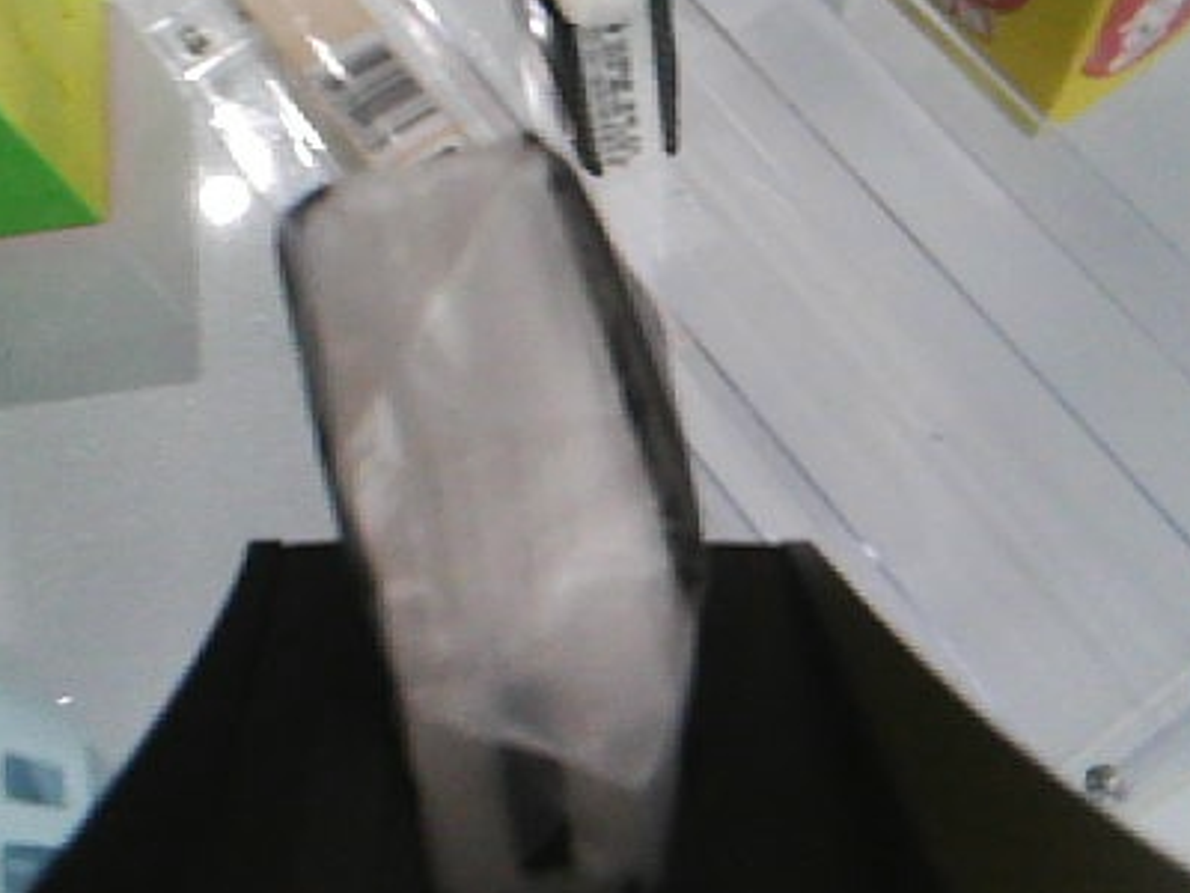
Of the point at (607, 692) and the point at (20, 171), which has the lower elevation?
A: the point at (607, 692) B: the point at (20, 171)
B: the point at (20, 171)
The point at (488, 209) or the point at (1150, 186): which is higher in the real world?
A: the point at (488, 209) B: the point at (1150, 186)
A: the point at (488, 209)
